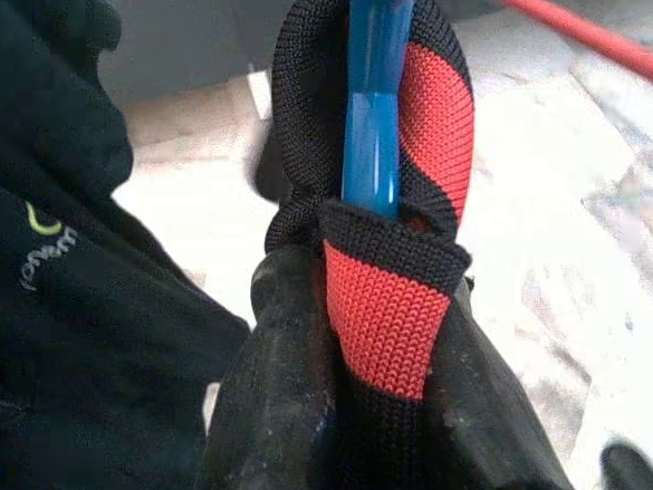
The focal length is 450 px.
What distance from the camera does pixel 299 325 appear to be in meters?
0.06

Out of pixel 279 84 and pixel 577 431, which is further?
pixel 577 431

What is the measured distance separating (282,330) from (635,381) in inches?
32.09

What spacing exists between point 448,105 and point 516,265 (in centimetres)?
79.4

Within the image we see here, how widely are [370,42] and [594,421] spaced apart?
0.78m

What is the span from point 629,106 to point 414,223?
42.73 inches

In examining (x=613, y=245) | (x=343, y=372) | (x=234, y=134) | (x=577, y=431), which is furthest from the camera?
(x=234, y=134)

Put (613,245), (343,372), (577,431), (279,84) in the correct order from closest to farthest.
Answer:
1. (343,372)
2. (279,84)
3. (577,431)
4. (613,245)

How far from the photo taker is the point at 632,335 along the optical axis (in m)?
0.72

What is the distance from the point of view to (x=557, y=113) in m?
0.93

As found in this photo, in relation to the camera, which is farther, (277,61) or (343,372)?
(277,61)

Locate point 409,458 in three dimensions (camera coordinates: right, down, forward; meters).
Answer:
(0.010, 0.027, 0.057)

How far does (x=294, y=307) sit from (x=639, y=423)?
2.622 ft

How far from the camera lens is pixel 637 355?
2.322ft

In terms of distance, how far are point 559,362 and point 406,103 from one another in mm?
765

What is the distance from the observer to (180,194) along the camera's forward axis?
92.2 centimetres

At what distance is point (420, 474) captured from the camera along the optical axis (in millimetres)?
57

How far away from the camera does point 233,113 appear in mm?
1012

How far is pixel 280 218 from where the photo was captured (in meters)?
0.09

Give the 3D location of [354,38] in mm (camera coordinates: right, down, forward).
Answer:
(4, -29, 63)

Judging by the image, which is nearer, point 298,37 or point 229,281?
point 298,37

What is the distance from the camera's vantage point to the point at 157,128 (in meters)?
1.01

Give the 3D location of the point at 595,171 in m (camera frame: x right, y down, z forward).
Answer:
(0.514, -0.140, 0.869)
